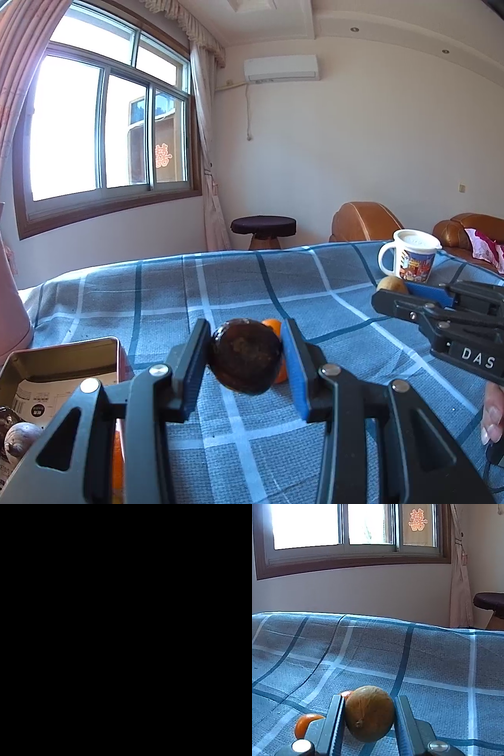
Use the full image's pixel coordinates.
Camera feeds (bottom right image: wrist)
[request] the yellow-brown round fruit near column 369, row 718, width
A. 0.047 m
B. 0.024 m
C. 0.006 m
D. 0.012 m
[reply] B. 0.024 m
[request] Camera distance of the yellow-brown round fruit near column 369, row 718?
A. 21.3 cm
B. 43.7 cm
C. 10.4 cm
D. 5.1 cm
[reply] C. 10.4 cm
